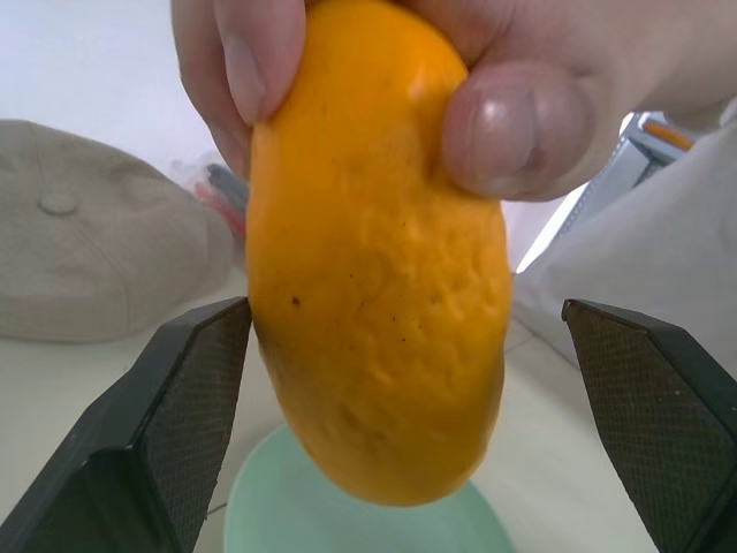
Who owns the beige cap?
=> The photo doesn't show who the cap belongs to, so I can't tell.
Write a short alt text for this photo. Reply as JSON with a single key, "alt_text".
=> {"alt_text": "A hand holds an oblong yellow-orange object between two dark gripper jaws, above a pale green round item, with a beige cap to the left."}
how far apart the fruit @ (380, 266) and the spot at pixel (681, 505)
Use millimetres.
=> Straight line: 56mm.
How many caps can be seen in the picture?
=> Just one
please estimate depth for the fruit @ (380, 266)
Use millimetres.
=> About 72mm from the camera.
